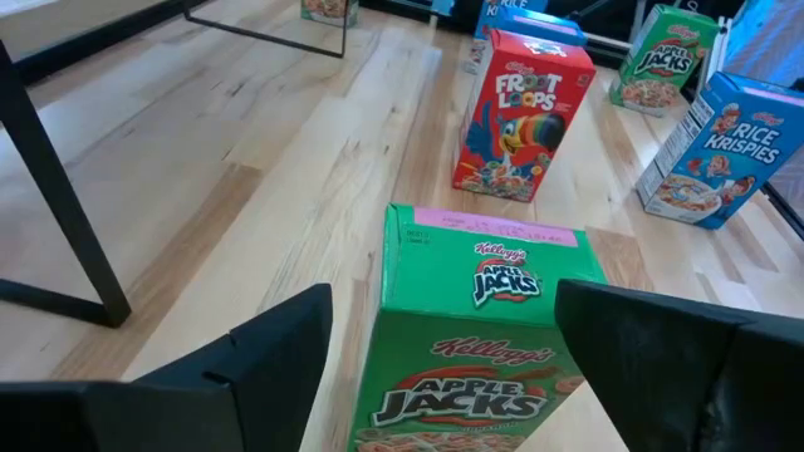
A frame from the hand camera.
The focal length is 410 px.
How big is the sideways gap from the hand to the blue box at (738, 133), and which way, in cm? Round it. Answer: right 26
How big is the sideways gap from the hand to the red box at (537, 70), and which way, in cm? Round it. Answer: right 8
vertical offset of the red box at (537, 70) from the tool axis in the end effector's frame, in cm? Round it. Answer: up 6
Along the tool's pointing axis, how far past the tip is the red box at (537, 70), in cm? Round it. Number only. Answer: 20
